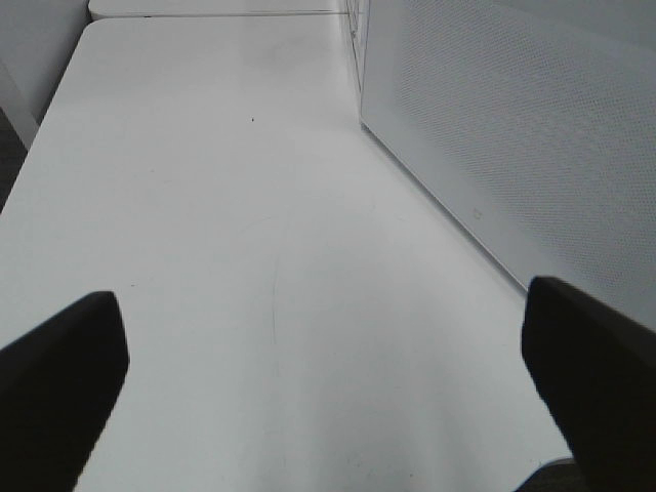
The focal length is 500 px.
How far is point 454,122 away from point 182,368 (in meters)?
0.28

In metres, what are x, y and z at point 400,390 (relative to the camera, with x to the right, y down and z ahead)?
(0.053, 0.119, 0.362)

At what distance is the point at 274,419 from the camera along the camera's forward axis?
0.35 meters

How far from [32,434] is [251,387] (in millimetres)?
290

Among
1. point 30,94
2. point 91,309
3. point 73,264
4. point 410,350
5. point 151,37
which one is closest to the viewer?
point 91,309

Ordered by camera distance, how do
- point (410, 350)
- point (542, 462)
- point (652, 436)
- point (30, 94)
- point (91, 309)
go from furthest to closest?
point (30, 94), point (410, 350), point (542, 462), point (91, 309), point (652, 436)

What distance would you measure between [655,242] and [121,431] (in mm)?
352

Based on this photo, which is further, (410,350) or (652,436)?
(410,350)

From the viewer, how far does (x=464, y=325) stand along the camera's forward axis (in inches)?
15.58

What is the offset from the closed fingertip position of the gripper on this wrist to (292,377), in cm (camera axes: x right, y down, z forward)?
(-2.4, 8.0, 24.6)

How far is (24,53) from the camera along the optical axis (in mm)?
547

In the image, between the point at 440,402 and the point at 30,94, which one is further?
the point at 30,94

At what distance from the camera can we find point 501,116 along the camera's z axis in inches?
14.03

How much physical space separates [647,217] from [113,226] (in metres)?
0.41

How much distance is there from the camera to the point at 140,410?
35.1 cm

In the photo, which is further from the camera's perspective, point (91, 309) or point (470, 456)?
point (470, 456)

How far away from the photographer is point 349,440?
34.0 cm

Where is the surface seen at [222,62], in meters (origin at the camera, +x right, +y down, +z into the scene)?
(-0.127, -0.199, 0.625)

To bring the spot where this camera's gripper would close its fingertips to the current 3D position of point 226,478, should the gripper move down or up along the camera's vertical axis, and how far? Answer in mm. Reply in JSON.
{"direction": "down", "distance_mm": 130}

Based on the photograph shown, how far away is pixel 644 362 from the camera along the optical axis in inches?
3.29

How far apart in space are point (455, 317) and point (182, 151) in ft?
1.03

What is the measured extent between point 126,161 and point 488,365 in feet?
1.26

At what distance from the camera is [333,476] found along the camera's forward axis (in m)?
0.33

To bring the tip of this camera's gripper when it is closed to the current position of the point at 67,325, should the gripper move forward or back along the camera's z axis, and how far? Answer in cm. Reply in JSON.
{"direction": "back", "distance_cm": 2.3}

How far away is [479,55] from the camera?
0.35 meters

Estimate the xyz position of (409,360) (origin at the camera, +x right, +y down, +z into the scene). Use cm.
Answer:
(6.2, 10.2, 37.7)

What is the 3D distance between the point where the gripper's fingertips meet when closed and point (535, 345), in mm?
49
